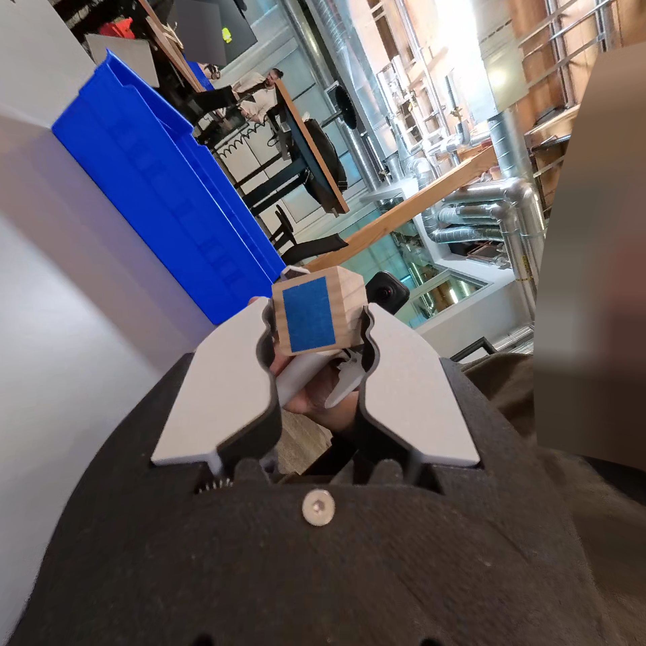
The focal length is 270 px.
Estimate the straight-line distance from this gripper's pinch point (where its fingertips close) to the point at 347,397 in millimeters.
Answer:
275

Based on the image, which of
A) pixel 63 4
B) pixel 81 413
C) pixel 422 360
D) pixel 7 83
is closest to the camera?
pixel 422 360

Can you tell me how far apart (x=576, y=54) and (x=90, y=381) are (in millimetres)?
3363

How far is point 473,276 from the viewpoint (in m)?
3.561

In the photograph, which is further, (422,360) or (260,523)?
(422,360)

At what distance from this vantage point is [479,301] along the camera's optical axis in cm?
310.9

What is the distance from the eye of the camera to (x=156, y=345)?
25.1 centimetres

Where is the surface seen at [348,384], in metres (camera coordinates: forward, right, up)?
(0.191, 0.018, -0.043)

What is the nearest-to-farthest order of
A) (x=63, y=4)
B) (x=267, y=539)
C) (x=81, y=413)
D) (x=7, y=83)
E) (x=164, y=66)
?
(x=267, y=539)
(x=81, y=413)
(x=7, y=83)
(x=63, y=4)
(x=164, y=66)

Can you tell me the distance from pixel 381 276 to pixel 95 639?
288mm

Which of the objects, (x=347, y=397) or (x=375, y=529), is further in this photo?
(x=347, y=397)

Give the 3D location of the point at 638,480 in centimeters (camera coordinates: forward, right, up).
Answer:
(19.5, 22.6, -11.3)

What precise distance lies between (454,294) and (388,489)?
4.965 metres

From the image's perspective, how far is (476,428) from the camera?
0.225ft

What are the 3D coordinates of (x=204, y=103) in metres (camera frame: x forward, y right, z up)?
(2.746, -1.205, 2.227)

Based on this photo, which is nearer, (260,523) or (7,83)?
(260,523)

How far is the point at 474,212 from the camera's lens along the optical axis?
112.51 inches

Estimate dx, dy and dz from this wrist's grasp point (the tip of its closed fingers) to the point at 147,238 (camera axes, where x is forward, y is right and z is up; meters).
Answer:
(0.178, -0.207, 0.091)

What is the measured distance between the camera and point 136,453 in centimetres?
6.2

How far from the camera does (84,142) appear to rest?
0.946ft

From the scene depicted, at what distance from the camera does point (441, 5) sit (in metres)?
2.037

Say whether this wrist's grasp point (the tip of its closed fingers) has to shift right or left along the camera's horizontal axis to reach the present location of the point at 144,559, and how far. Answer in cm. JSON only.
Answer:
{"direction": "left", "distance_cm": 2.7}

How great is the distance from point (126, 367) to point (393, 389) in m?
0.216

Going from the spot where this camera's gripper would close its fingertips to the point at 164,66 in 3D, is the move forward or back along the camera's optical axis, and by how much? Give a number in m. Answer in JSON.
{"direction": "forward", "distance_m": 2.399}

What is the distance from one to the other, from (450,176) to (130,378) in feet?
10.923

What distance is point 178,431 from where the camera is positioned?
67 mm
